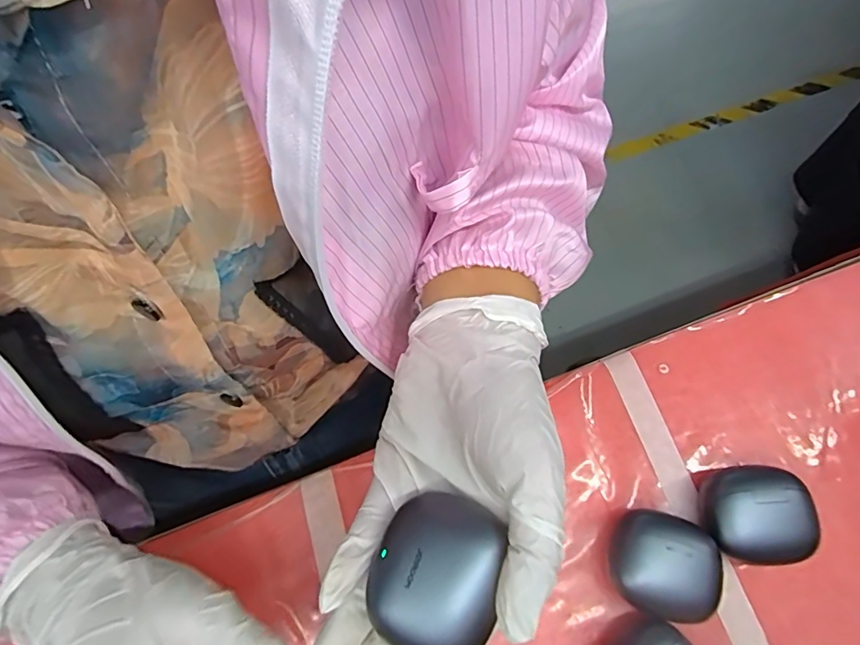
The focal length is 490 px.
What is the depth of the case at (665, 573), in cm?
26.5
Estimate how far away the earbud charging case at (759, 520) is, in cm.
27.5
